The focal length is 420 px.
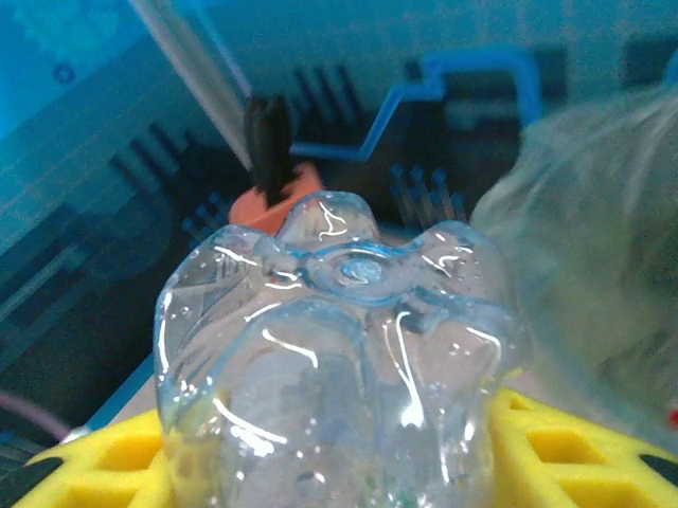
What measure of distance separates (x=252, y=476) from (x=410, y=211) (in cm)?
63.3

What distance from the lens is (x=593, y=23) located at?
1.047ft

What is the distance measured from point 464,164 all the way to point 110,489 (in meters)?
0.519

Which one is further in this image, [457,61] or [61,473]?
[457,61]

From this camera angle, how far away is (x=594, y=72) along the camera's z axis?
344 mm

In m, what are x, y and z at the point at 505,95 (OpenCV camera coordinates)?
(0.165, -0.163, 0.412)

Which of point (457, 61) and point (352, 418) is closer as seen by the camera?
point (352, 418)

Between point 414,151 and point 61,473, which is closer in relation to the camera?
point 61,473

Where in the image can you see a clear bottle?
(339, 360)

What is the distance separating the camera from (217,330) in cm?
7.4

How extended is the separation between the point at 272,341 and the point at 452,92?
0.447 metres

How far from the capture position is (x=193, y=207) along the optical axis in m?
0.775

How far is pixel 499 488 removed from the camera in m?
0.073

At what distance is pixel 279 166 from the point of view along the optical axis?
51.1 cm

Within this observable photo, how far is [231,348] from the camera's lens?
70 millimetres

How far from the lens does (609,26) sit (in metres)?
0.314

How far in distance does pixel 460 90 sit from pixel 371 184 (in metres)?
0.264

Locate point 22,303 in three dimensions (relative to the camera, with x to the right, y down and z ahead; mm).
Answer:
(-483, 68, 623)
